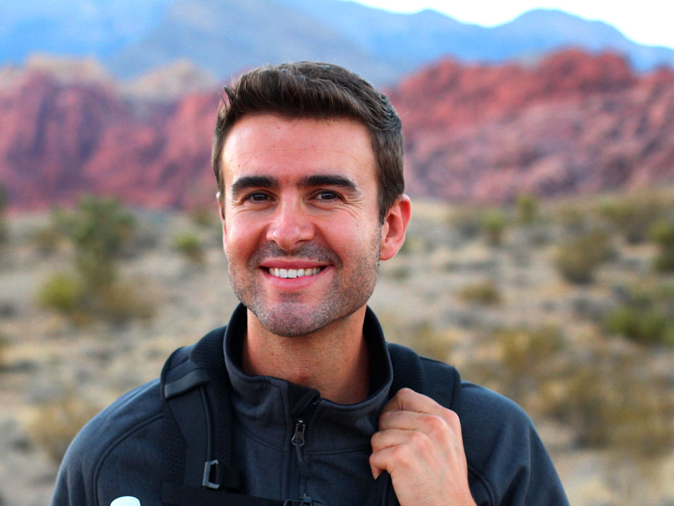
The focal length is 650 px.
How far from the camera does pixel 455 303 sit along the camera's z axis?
1317 centimetres

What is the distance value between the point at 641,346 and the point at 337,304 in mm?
9650

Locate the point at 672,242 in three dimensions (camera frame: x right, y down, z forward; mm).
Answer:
(7598, -244, 14751)

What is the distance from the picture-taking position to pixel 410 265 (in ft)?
57.4

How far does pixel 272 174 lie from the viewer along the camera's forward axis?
1.62 meters

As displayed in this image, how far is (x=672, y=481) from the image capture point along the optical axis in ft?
18.7

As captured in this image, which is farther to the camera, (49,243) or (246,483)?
(49,243)

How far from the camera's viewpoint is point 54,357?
409 inches

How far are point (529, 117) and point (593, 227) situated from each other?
29.2 m

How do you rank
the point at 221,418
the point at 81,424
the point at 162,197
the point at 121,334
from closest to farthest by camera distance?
1. the point at 221,418
2. the point at 81,424
3. the point at 121,334
4. the point at 162,197

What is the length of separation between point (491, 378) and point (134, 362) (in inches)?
213

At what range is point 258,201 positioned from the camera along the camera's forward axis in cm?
169

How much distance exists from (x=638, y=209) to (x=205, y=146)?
123 feet

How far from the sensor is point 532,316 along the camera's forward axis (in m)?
11.9

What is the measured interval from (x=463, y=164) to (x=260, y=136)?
146ft

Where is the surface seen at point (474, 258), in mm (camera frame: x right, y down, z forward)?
(3696, 160, 17520)

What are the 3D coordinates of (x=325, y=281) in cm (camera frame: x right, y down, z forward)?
(-3, 7, 163)

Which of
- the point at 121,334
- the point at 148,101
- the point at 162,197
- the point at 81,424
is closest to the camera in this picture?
the point at 81,424

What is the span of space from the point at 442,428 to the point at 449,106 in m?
51.3

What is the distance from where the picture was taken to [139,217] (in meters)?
28.7

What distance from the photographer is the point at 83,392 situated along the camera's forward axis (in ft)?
28.8

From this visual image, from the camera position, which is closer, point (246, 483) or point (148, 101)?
point (246, 483)

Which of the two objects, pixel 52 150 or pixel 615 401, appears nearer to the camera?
pixel 615 401
